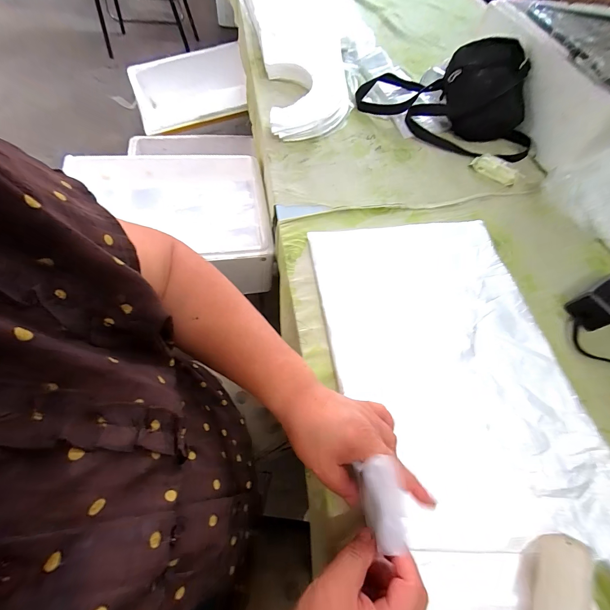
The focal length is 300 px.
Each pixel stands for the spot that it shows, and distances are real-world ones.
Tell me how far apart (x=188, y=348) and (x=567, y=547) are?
42.1 cm

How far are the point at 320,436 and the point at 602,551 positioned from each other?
320 mm

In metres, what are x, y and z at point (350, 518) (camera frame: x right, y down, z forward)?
(0.046, 0.217, 0.301)

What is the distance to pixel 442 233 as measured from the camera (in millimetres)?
509

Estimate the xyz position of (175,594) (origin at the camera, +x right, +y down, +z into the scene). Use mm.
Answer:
(-96, 215, 219)

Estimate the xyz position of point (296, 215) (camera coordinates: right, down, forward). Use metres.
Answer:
(-0.015, -0.156, 0.526)

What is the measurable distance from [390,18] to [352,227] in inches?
35.94

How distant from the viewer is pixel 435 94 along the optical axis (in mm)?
678

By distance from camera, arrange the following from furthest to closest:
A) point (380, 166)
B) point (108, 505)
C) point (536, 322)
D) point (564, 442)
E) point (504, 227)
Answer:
point (380, 166) > point (504, 227) > point (536, 322) > point (564, 442) > point (108, 505)

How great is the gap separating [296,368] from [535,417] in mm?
315

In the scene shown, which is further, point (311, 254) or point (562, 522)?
point (311, 254)

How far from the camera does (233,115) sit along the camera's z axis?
1293 millimetres

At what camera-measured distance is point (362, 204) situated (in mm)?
541

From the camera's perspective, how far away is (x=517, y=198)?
1.877ft

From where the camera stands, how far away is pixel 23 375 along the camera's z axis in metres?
0.143

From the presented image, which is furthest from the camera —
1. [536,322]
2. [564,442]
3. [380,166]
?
[380,166]

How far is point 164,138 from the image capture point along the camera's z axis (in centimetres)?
122.0

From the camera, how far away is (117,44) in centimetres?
201.6

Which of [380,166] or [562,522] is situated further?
[380,166]

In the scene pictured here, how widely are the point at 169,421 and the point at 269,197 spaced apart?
0.453 m

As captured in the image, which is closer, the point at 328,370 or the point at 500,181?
the point at 328,370

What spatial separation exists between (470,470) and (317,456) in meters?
0.196

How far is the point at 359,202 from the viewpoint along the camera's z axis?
544mm
